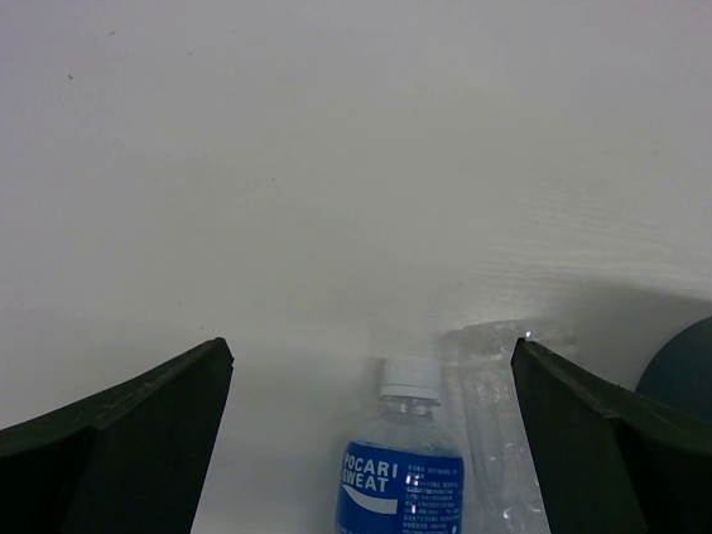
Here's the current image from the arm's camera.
Is the target, the bottle seen at (400, 500), left or right of where the fingers are?
Right
